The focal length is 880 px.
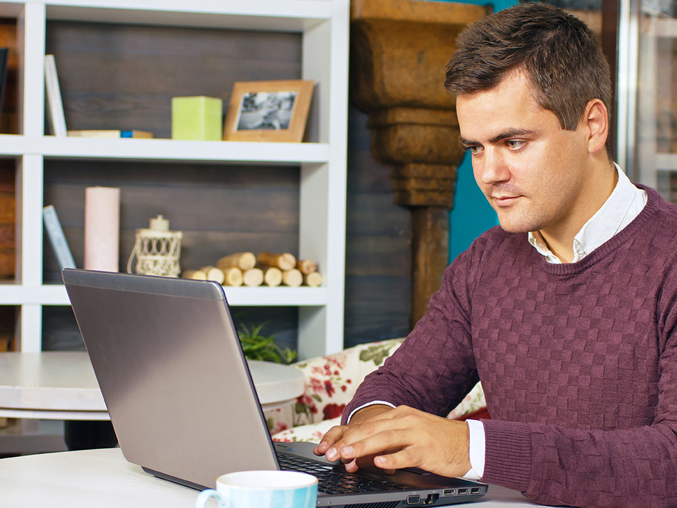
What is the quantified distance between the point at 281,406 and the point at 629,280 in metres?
0.95

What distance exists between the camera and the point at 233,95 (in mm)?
2970

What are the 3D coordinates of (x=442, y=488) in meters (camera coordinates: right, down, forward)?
(0.11, 0.24, 0.91)

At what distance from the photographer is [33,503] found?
88 cm

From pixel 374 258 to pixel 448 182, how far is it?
393 millimetres

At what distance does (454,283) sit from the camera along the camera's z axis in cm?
143

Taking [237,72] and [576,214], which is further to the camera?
[237,72]

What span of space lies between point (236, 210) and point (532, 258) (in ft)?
6.34

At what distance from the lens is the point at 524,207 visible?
1.20 m

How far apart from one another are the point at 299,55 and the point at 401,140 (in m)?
0.52

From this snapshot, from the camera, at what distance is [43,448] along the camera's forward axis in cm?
294

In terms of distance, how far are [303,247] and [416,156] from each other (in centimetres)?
51

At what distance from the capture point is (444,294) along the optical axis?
4.67 feet

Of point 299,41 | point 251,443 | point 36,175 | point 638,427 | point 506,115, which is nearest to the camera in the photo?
point 251,443

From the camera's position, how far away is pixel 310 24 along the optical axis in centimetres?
299

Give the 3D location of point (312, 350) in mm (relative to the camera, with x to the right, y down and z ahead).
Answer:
(-90, 329, 3020)

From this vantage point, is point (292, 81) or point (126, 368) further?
point (292, 81)

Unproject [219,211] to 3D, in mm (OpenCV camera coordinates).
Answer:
(-423, -149, 3111)

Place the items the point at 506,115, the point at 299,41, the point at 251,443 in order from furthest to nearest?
the point at 299,41
the point at 506,115
the point at 251,443

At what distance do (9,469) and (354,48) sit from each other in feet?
7.35

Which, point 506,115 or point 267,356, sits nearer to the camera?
point 506,115

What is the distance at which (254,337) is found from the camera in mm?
3000

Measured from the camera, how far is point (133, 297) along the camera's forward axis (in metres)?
0.86
